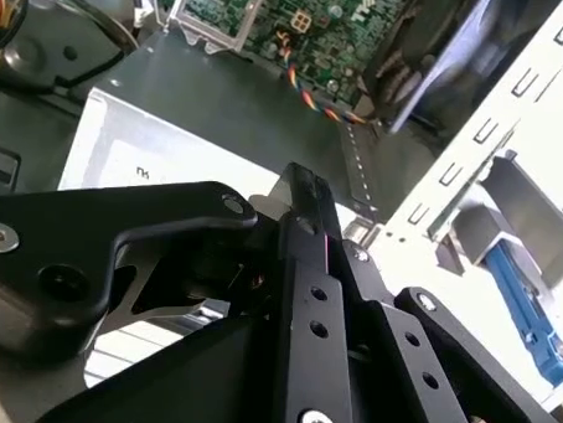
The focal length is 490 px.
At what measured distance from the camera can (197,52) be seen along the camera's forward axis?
299mm

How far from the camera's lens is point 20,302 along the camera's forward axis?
0.064 meters

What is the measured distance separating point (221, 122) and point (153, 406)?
0.188m

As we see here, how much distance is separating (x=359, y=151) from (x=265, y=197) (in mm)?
173

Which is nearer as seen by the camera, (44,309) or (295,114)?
(44,309)

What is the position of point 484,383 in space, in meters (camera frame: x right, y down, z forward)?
(0.041, 0.035, 0.098)

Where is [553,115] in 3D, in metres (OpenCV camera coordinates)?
(0.200, -0.070, 0.358)

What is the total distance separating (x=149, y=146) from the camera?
0.216 m

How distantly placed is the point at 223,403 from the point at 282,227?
5.7cm

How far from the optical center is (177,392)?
6.6 cm

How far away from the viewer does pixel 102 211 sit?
0.089m

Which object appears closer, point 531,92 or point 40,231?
point 40,231

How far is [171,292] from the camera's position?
0.105 meters

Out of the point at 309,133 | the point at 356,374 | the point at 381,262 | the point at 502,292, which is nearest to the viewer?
the point at 356,374

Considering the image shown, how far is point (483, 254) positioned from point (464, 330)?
0.965ft

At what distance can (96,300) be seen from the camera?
7.0 cm

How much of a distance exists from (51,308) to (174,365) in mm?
19

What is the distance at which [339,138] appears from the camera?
0.993 feet

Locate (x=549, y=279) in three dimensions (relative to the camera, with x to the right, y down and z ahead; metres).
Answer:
(0.153, 0.039, 0.277)

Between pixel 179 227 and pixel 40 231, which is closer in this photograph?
pixel 40 231

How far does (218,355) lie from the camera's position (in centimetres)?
7.6

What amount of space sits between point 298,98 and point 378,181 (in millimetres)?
91

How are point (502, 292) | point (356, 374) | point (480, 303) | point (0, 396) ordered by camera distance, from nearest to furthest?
point (0, 396), point (356, 374), point (502, 292), point (480, 303)
